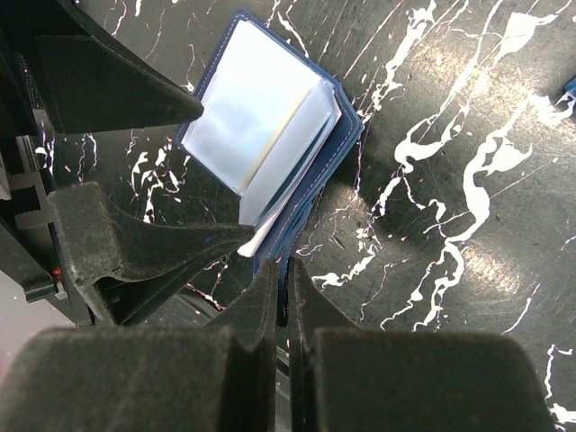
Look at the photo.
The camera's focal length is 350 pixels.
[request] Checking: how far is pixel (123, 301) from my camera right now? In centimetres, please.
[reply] Around 13.7 cm
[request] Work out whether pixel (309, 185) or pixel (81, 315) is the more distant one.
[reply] Pixel (309, 185)
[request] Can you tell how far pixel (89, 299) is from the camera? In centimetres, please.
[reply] Around 8.7 cm
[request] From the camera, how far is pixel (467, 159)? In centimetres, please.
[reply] Around 19.7 cm
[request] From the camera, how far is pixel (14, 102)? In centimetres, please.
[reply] Around 10.9 cm
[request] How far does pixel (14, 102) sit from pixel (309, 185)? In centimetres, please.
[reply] Around 10.9 cm
